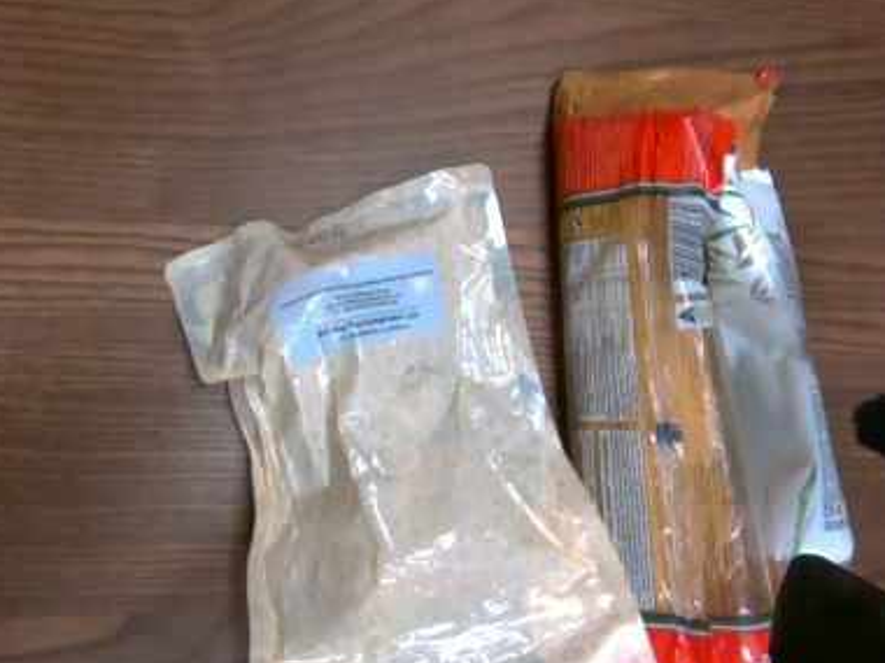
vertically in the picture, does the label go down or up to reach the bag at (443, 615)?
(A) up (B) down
(B) down
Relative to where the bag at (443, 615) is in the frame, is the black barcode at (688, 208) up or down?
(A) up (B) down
(A) up
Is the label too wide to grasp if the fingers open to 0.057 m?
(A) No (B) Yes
(A) No
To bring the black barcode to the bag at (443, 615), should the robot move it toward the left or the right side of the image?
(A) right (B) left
(B) left
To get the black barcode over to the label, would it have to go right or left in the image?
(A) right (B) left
(B) left
